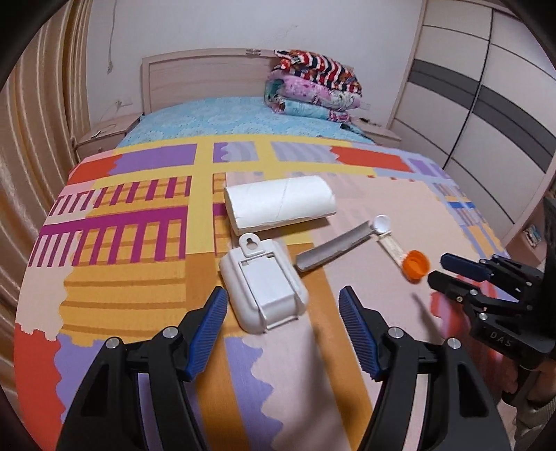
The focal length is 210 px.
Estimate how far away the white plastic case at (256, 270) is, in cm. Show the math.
True size ≈ 7.0 cm
Opposite edges: (241, 236), (281, 325)
Apparent size = √((281 - 241)² + (325 - 236)²) = 98 px
Depth = focal length · true size / apparent size = 210 · 7.0 / 98 = 15.0 cm
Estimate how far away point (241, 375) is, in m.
0.115
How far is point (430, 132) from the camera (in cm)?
146.5
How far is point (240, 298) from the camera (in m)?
0.133
